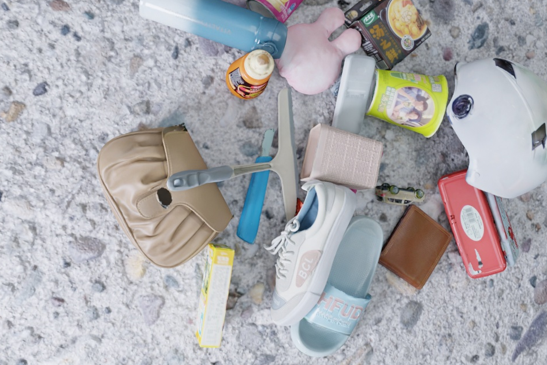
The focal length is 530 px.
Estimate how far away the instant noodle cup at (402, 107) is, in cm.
91.9
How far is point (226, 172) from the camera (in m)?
0.77
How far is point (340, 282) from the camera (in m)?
0.83
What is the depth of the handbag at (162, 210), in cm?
76.9
